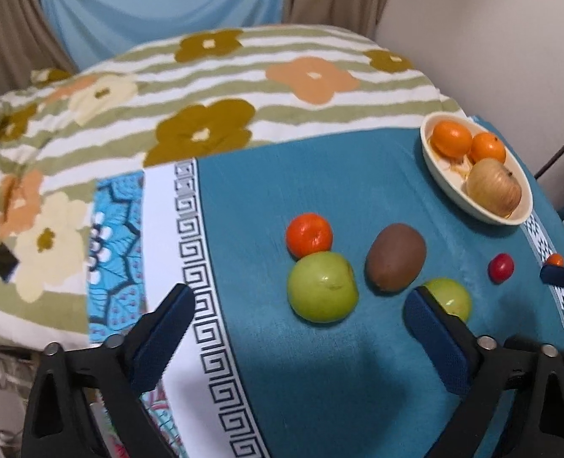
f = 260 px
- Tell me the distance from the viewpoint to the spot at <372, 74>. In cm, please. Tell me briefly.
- 74.0 cm or so.
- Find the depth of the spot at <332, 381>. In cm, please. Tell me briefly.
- Roughly 17.1 cm.
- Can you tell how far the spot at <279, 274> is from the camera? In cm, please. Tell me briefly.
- 21.3 cm or so.
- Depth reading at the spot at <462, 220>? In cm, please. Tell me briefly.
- Approximately 24.7 cm.
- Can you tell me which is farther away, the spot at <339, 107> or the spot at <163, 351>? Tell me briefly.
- The spot at <339, 107>, I'd say.
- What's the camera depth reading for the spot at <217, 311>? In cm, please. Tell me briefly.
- About 19.5 cm from the camera.
